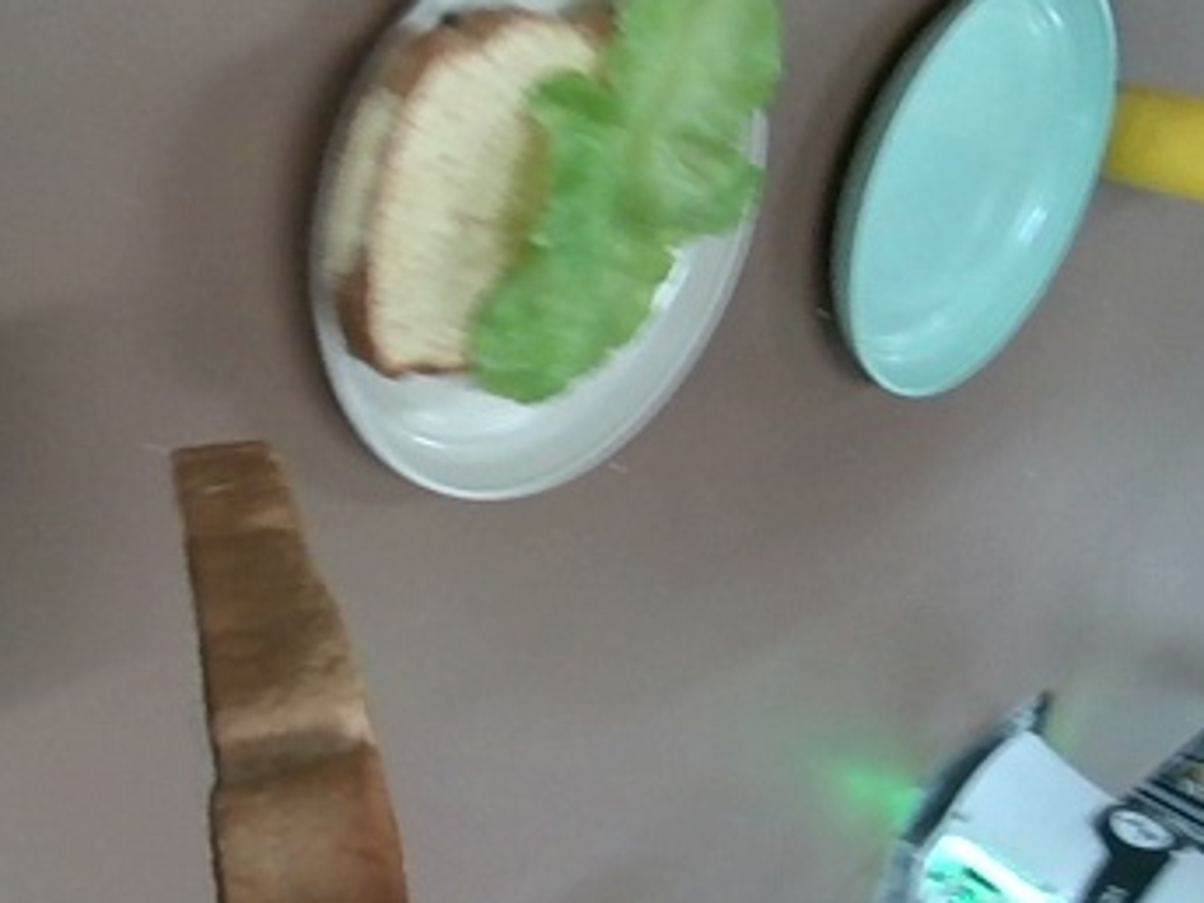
Input: What size is the slice @ x=439, y=190 along its longest edge in centimetres?
Output: Best guess, 10.6 centimeters.
Input: how far is the slice @ x=439, y=190 from the lettuce @ x=649, y=173 in real life
Report lengths in centimetres.
Output: Around 8.2 centimeters, point to point.
